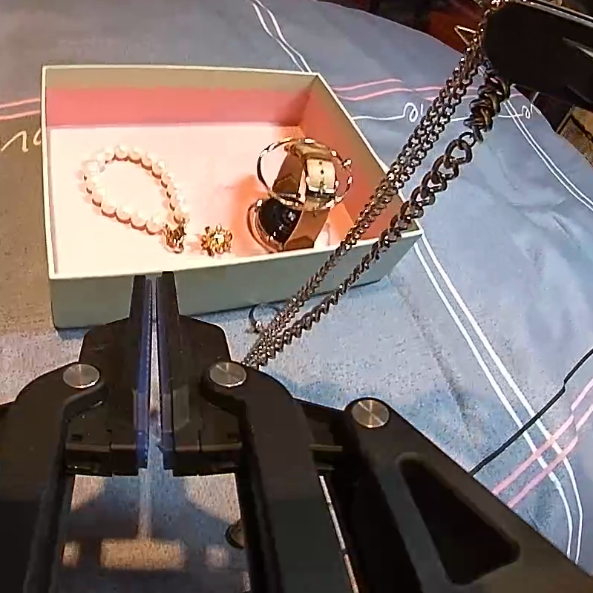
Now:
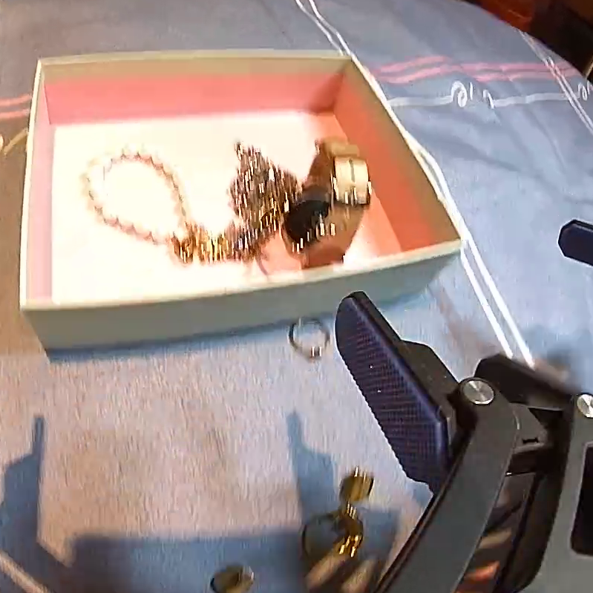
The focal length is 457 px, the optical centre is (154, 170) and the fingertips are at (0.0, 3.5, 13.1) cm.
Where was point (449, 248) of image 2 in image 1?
[406, 236]
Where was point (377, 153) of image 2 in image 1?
[340, 159]
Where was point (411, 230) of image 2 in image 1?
[371, 223]
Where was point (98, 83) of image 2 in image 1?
[96, 89]
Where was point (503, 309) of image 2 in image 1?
[455, 294]
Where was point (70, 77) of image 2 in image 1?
[68, 83]
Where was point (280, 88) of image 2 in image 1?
[255, 101]
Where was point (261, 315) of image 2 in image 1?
[242, 293]
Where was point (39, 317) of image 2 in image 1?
[61, 288]
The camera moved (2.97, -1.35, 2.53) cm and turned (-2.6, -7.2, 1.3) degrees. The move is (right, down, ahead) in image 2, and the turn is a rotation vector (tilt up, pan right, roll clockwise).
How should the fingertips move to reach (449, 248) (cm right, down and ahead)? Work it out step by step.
In image 1: (406, 236)
Lens distortion: too large to triangulate
Depth ≈ 17.5 cm
Right of the camera ≈ 13.5 cm
Down from the camera ≈ 3.6 cm
Offset = (right, down, depth) - fingertips = (13.5, 3.6, 17.5) - (0.0, 3.5, 13.1) = (13.5, 0.1, 4.4) cm
Between the fingers? no
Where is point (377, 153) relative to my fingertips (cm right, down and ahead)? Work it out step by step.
In image 1: (340, 159)
Lens distortion: too large to triangulate
Depth ≈ 25.1 cm
Right of the camera ≈ 13.4 cm
Down from the camera ≈ -1.0 cm
Offset = (right, down, depth) - fingertips = (13.4, -1.0, 25.1) - (0.0, 3.5, 13.1) = (13.4, -4.5, 12.0) cm
Between the fingers? no
